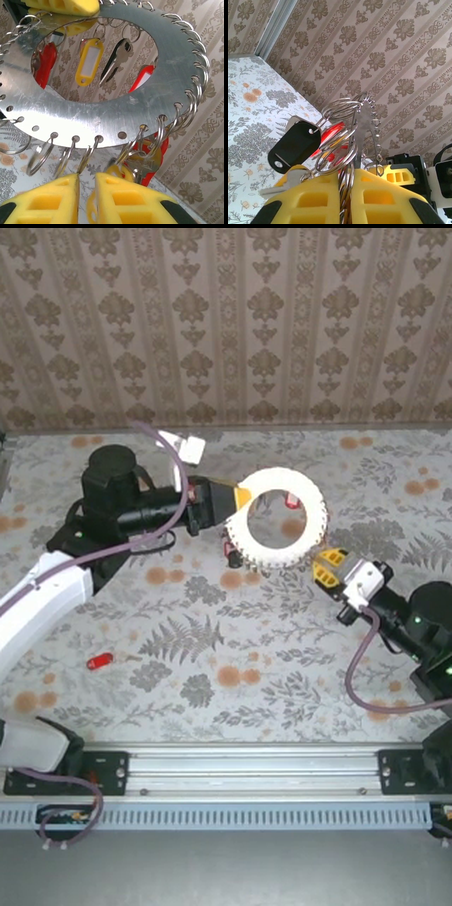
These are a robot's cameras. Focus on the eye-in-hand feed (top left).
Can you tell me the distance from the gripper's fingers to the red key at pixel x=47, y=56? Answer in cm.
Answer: 11.6 cm.
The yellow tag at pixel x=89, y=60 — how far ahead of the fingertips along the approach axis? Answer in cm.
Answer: 12.0 cm.
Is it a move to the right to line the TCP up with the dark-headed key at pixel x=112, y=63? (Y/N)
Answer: Y.
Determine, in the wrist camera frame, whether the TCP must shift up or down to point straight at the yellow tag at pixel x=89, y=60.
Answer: Up.
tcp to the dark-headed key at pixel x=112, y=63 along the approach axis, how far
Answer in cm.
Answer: 10.8 cm.
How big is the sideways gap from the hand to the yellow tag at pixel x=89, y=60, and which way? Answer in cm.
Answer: 0.4 cm to the right.
